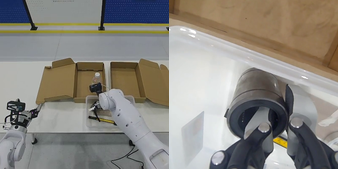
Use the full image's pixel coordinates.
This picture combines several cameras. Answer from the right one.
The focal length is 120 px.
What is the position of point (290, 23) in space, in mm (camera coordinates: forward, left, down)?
(138, -41, -70)

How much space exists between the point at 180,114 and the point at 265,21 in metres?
0.126

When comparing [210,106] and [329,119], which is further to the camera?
[210,106]

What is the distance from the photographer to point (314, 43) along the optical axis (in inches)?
5.34

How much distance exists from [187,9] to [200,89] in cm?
10.2

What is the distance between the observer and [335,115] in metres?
0.153

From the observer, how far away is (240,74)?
0.173m

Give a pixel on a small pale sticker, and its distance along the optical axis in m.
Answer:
(192,130), 0.135 m

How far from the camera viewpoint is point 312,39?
0.445 feet

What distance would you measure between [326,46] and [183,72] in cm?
14.5

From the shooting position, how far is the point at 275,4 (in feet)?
0.451

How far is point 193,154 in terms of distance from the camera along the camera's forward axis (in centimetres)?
14.7

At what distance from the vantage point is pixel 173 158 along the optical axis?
0.382 feet

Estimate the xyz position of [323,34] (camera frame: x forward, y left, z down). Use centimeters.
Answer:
(13.1, -7.9, -5.9)

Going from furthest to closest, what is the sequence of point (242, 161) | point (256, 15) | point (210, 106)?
point (210, 106), point (256, 15), point (242, 161)

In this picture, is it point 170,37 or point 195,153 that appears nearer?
point 170,37

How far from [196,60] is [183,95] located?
0.089 metres

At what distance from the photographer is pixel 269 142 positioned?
0.086 metres
